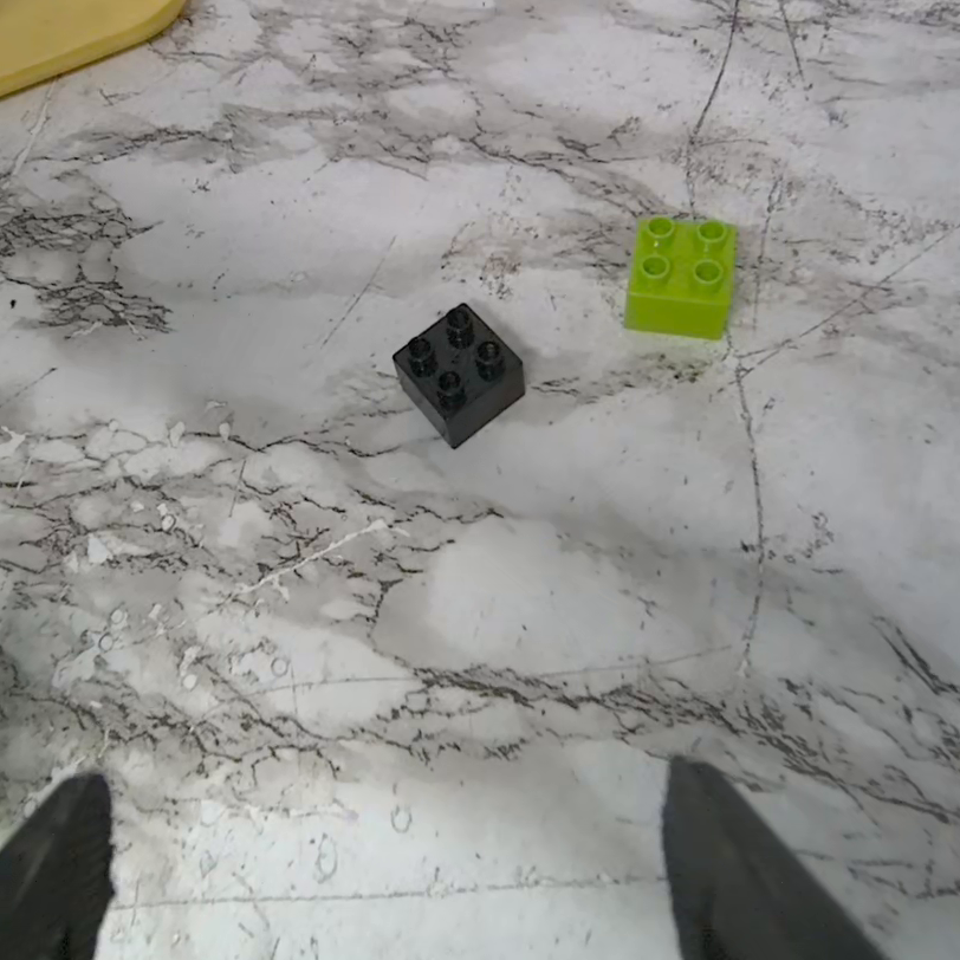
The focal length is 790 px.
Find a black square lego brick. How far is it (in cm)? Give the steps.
Pixel: (460, 373)
Edge pixels: (427, 330), (494, 416)
Size in the image = √((494 − 427)² + (416 − 330)²) = 109 px
True size ≈ 3.5 cm
Depth = focal length × true size / size in the image = 790 × 3.5 / 109 = 25.4 cm
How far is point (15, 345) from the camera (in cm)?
33.5
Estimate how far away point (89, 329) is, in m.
0.332
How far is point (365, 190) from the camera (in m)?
0.339
